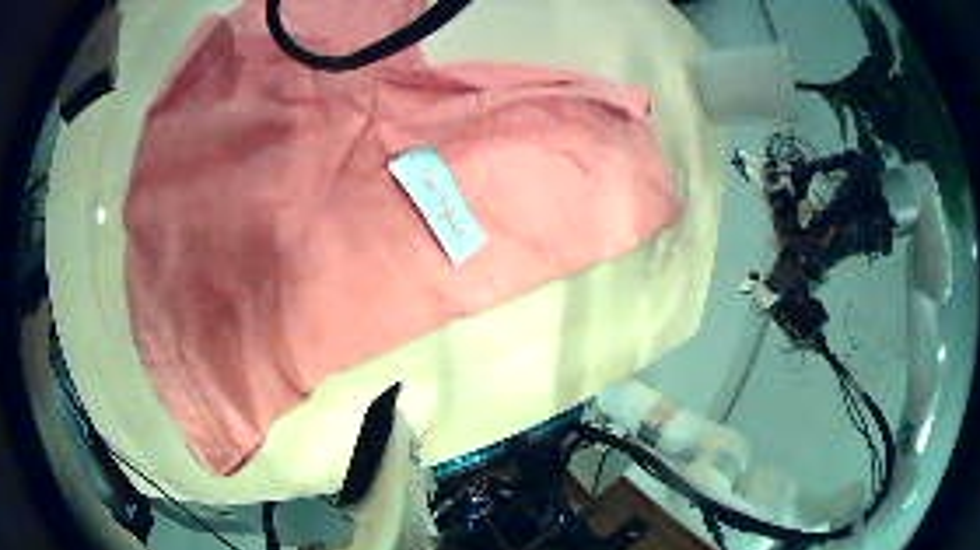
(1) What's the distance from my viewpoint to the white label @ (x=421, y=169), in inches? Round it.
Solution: 7 in
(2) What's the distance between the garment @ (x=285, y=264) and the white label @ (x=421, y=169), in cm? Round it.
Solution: 11 cm
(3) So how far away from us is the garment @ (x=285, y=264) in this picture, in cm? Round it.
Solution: 14 cm
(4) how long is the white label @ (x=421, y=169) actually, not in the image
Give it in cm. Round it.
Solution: 9 cm
